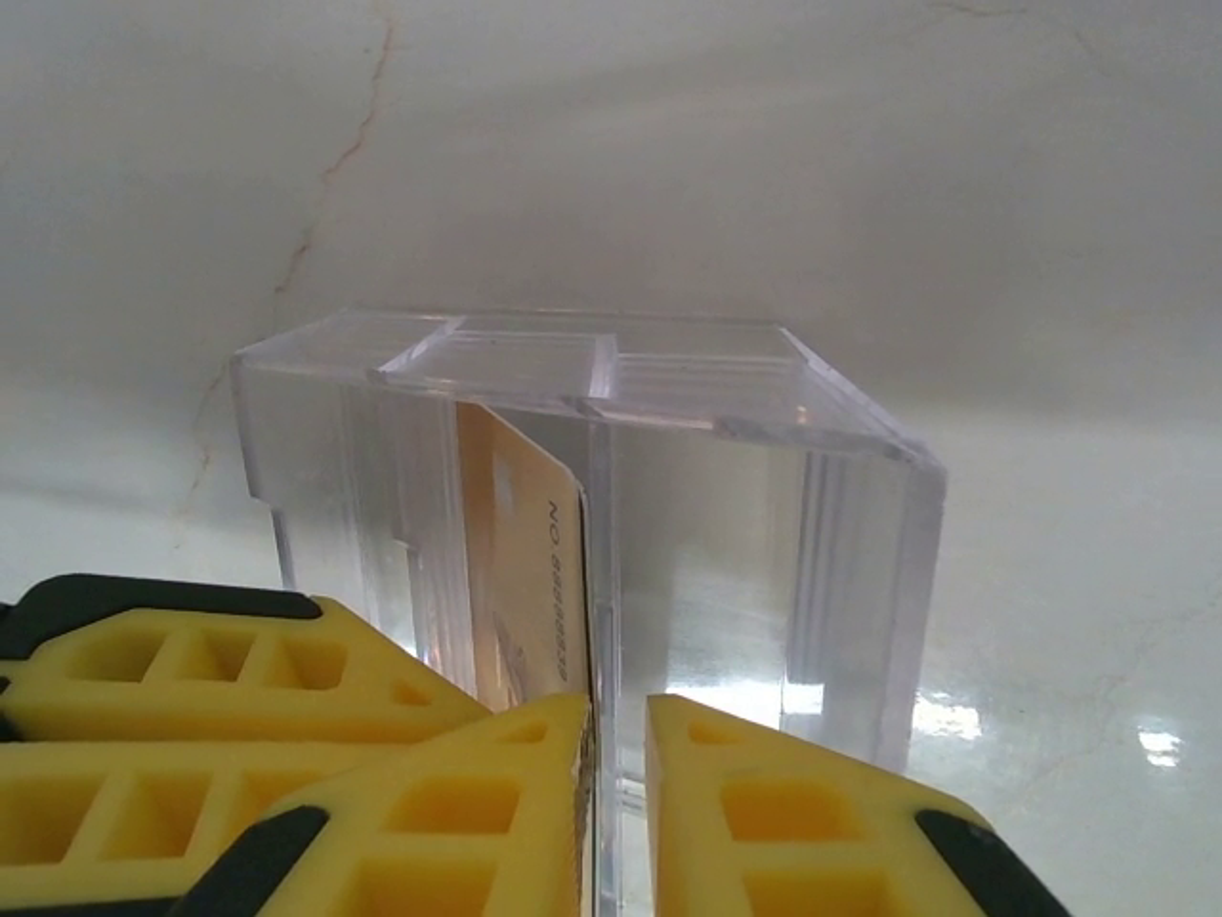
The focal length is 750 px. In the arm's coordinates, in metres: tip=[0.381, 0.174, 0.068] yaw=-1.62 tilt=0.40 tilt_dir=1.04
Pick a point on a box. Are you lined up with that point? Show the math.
Box: pixel (766, 511)
Spot straight below the gripper: (717, 560)
Gap right in the image ≈ 0.008 m
Gap up in the image ≈ 0.011 m
Image right, in the arm's axes = (cos(yaw), sin(yaw)) = (cos(-1.62), sin(-1.62)) = (-0.049, -0.999)
Image up, in the arm's axes = (-sin(yaw), cos(yaw)) = (0.999, -0.049)
Move = gap right × image right + gap up × image up = 0.008 × (-0.049, -0.999) + 0.011 × (0.999, -0.049) = (0.011, -0.009) m
Goal = tip + move = (0.381, 0.174) + (0.011, -0.009) = (0.392, 0.165) m
Distance to move = √(0.011² + (-0.009)²) = 0.014 m
Lined up (within 0.02 m)? 0.014 < 0.02, so yes
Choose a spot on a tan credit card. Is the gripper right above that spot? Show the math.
Tan credit card: pixel (541, 549)
Spot straight below the gripper: (717, 560)
Gap right in the image ≈ -0.016 m
Gap up in the image ≈ 0.017 m
Image right, in the arm's axes = (cos(yaw), sin(yaw)) = (cos(-1.62), sin(-1.62)) = (-0.049, -0.999)
Image up, in the arm's axes = (-sin(yaw), cos(yaw)) = (0.999, -0.049)
Move = gap right × image right + gap up × image up = -0.016 × (-0.049, -0.999) + 0.017 × (0.999, -0.049) = (0.018, 0.015) m
Goal = tip + move = (0.381, 0.174) + (0.018, 0.015) = (0.399, 0.189) m
Distance to move = √(0.018² + 0.015²) = 0.023 m
Lined up (within 0.02 m)? 0.023 ≥ 0.02, so no
